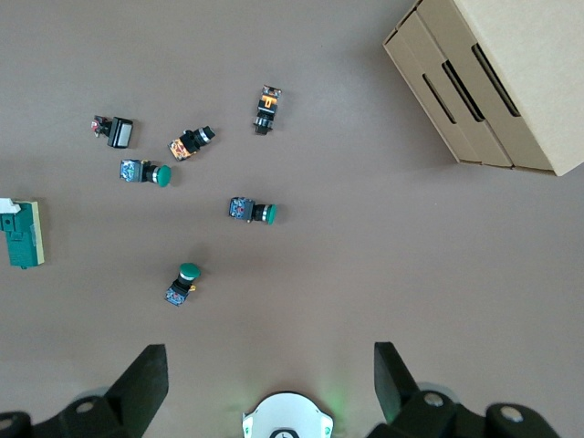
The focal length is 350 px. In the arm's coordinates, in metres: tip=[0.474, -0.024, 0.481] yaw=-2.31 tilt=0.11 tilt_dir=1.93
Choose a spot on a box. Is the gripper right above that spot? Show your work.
Box: pixel (491, 67)
Where the gripper would land: (298, 197)
Offset right in the image ≈ 0.206 m
Offset up in the image ≈ 0.167 m
Image right, in the arm's axes = (cos(yaw), sin(yaw)) = (cos(-2.31), sin(-2.31)) = (-0.674, -0.739)
Image up, in the arm's axes = (-sin(yaw), cos(yaw)) = (0.739, -0.674)
Move = offset right × image right + offset up × image up = 0.206 × (-0.674, -0.739) + 0.167 × (0.739, -0.674) = (-0.015, -0.265) m
Goal = tip + move = (0.474, -0.024) + (-0.015, -0.265) = (0.459, -0.289) m
Distance to move = √((-0.015)² + (-0.265)²) = 0.265 m
Lined up (within 0.02 m)? 0.265 ≥ 0.02, so no
